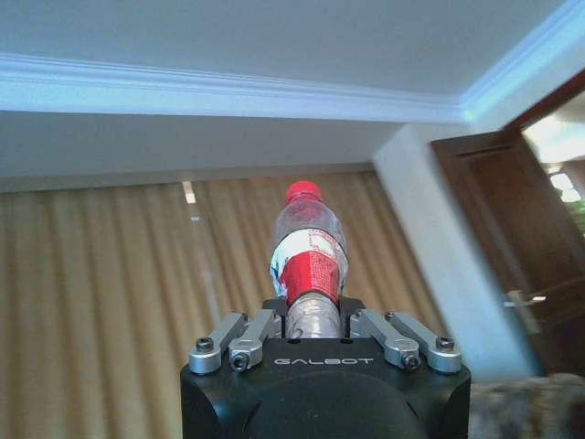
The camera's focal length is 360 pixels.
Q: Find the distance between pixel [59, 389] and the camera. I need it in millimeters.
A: Depth: 1628 millimeters.
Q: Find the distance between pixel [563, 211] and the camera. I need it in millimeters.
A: Depth: 2134 millimeters.
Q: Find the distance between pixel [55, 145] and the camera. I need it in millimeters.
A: Depth: 1599 millimeters.
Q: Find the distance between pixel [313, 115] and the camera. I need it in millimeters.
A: Depth: 1995 millimeters.
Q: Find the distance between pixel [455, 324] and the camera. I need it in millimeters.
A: Depth: 2216 millimeters.
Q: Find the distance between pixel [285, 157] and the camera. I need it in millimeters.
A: Depth: 2310 millimeters.
